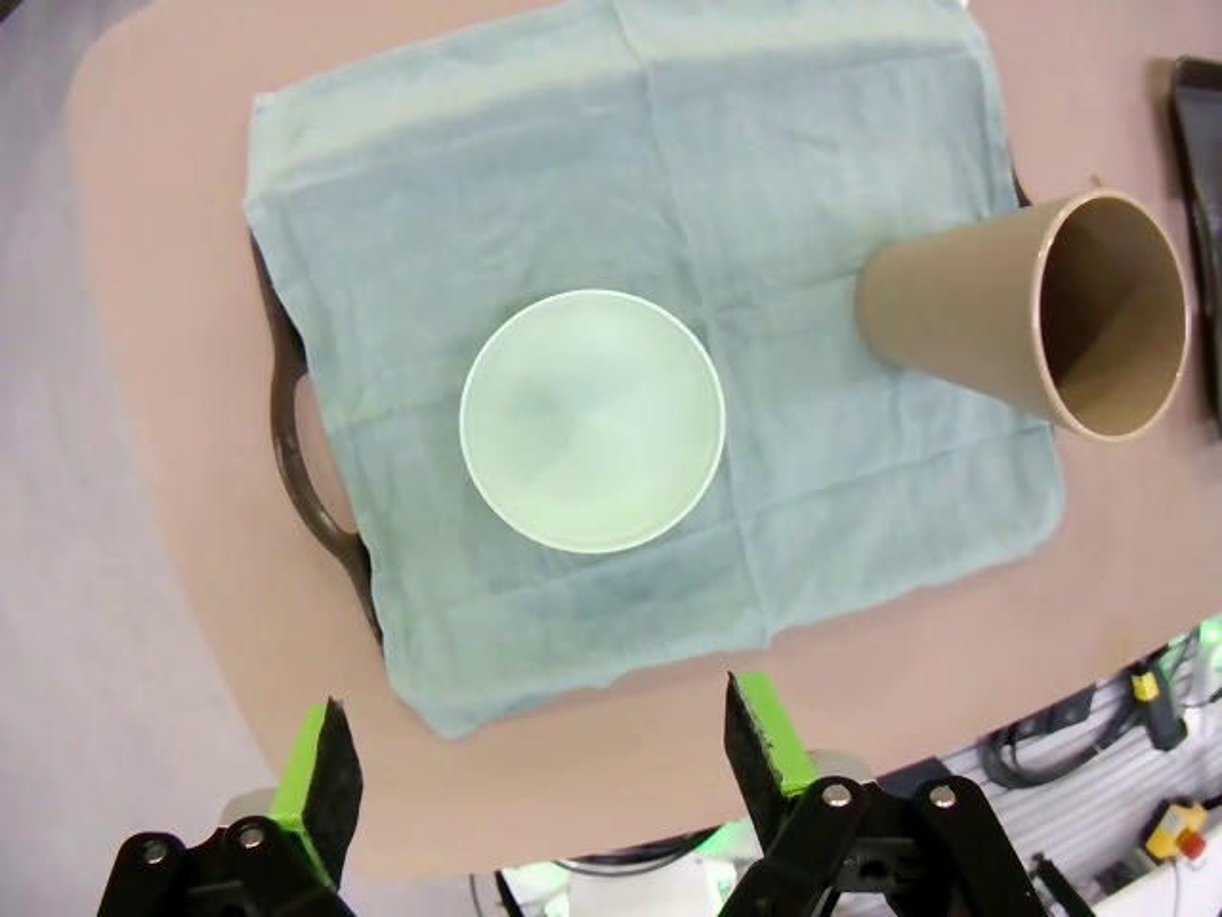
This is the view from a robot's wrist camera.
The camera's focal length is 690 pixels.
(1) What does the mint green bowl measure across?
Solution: 4.5 inches
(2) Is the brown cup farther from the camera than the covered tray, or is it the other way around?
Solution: the covered tray
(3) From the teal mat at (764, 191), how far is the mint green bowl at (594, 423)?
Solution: 5.7 inches
